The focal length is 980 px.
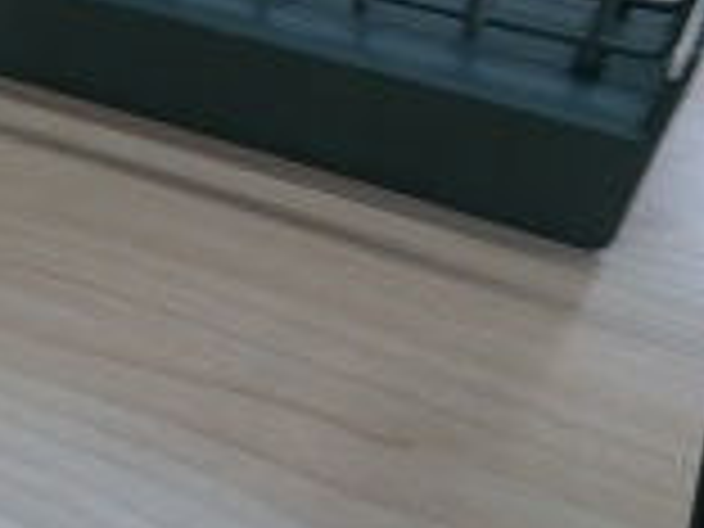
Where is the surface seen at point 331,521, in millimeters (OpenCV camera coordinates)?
(-5, 54, 204)

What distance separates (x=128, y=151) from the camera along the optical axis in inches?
10.96

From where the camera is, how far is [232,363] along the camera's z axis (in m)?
0.230

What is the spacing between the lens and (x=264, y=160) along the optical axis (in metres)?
0.279

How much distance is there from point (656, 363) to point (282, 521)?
0.319 ft

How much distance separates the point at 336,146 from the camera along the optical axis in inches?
10.67

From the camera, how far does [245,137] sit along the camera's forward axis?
28.0cm

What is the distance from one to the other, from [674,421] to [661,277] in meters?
0.044

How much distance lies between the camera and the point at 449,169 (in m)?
0.263

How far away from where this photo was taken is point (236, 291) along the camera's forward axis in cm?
24.6

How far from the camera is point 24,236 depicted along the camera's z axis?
253 millimetres

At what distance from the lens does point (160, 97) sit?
28.0 centimetres

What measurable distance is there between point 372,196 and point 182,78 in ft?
0.202

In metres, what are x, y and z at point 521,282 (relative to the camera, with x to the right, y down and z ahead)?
(0.041, 0.005, 0.256)

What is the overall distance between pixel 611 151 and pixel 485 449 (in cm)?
7.6

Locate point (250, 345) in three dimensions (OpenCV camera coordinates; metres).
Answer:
(-0.025, 0.020, 0.234)

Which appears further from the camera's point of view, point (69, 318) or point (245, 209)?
point (245, 209)

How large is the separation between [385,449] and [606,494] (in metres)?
0.047

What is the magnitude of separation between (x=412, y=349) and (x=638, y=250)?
6.8cm
